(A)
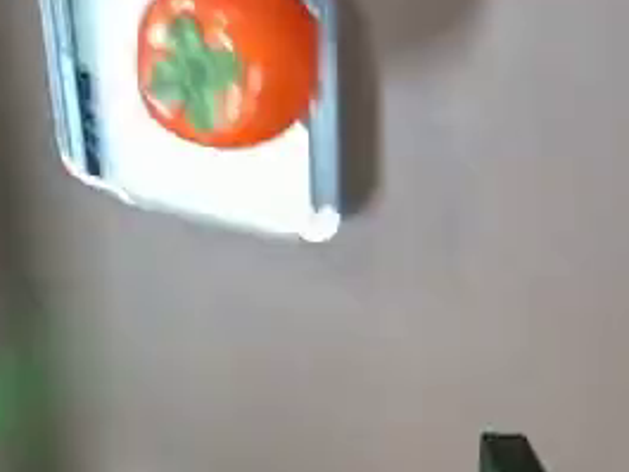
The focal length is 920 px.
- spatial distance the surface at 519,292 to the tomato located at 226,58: 7.6 inches
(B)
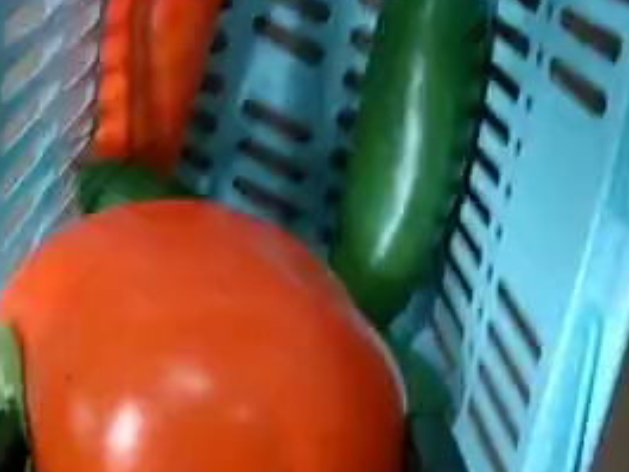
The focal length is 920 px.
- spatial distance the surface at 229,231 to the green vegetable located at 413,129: 8.4 inches
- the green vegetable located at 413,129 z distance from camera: 14.0 inches
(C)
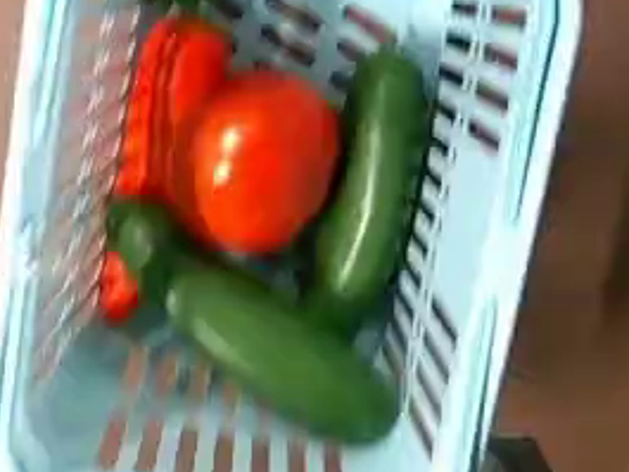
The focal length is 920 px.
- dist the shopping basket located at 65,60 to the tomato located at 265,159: 4.5 inches
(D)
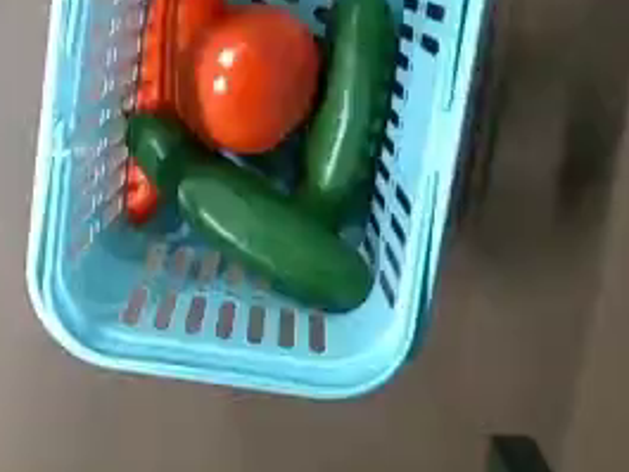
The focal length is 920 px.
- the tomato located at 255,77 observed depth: 19.7 inches
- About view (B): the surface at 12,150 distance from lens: 10.6 inches
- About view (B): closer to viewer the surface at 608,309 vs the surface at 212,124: the surface at 608,309
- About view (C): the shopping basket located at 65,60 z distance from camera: 13.2 inches
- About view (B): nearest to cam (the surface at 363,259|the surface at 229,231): the surface at 229,231
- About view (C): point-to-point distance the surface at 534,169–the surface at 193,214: 6.9 inches
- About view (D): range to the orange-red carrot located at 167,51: 20.8 inches
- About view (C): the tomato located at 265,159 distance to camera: 16.6 inches
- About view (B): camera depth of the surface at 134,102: 13.7 inches
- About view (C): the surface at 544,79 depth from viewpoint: 13.4 inches
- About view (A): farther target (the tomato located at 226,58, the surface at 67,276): the surface at 67,276
